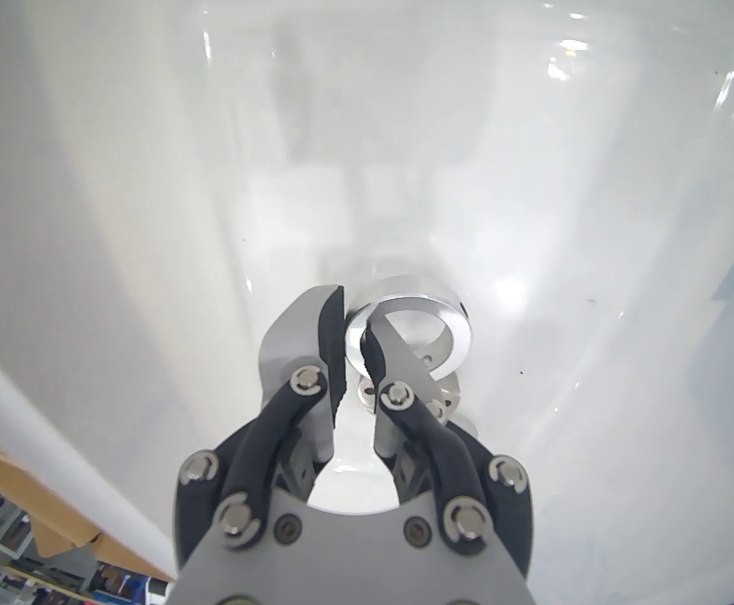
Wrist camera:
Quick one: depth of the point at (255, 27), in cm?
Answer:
roughly 9.2 cm
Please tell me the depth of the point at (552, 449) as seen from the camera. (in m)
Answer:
roughly 0.193 m
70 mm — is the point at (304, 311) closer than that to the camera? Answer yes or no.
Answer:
no
